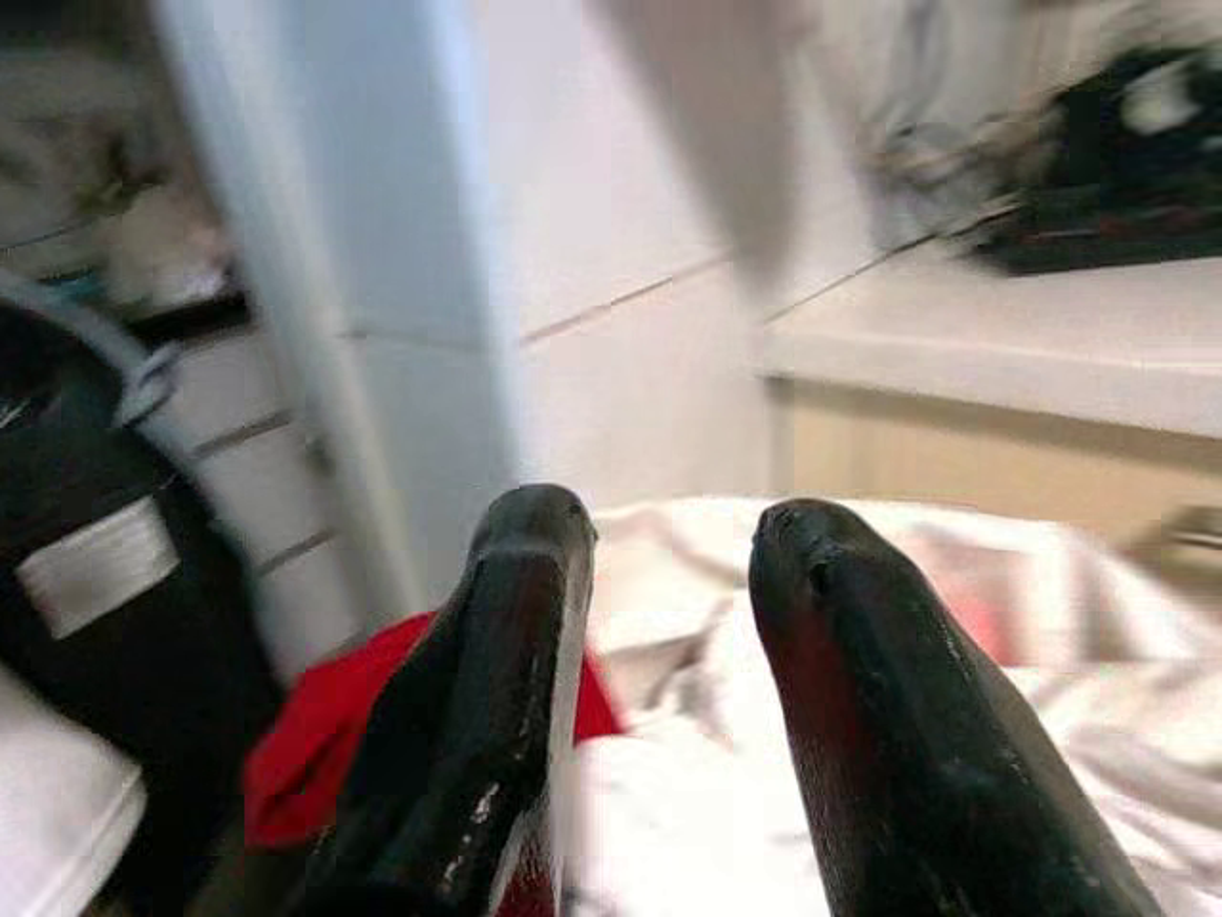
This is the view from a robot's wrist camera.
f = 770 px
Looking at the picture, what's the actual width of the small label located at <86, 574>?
49 mm.
